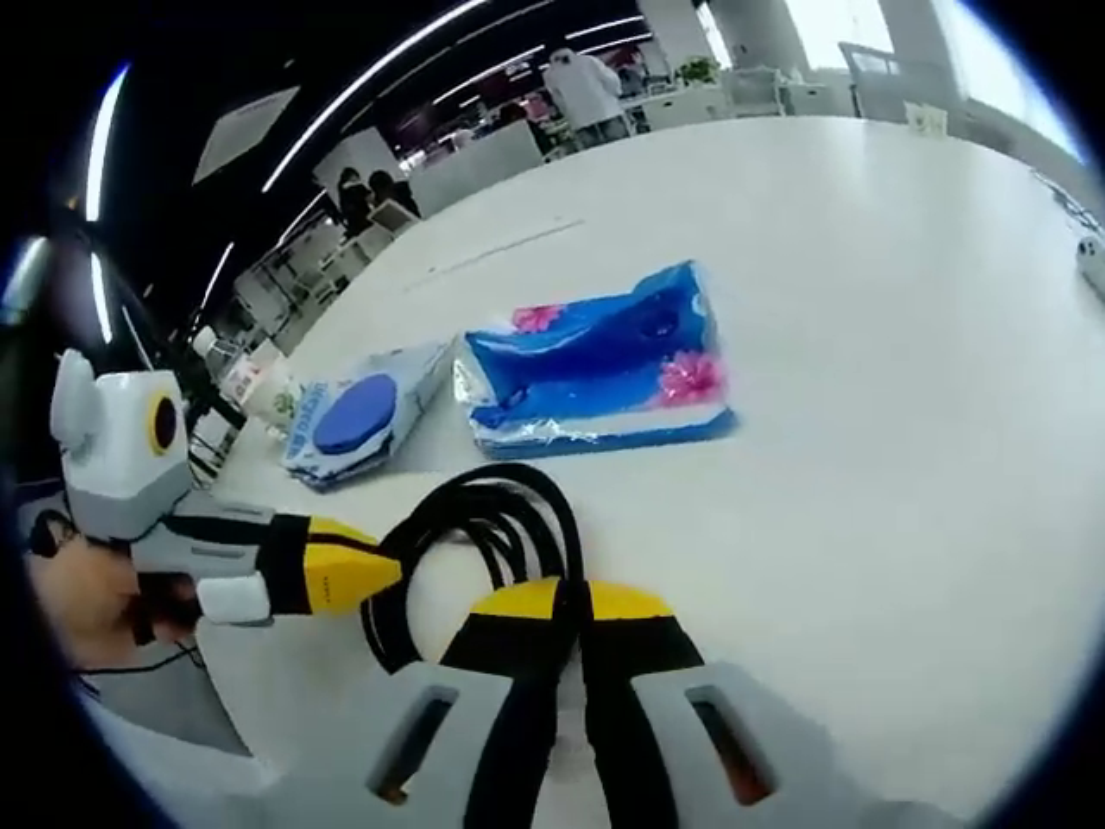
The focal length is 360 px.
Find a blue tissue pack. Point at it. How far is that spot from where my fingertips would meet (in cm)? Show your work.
Where the fingertips would meet: at (600, 567), depth ≈ 12.8 cm
Blue tissue pack: at (596, 367), depth ≈ 17.8 cm
Forward = object depth - fingertip depth = 17.8 - 12.8 = 5.0 cm
Right of the fingertips ≈ 0.2 cm
Down from the fingertips ≈ -8.1 cm
Total distance = sqrt(forward^2 + right^2 + down^2) = sqrt(5.0^2 + 0.2^2 + (-8.1)^2) = 9.5 cm
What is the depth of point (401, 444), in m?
0.226
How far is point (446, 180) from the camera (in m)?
0.924
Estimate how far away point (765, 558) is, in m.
0.104
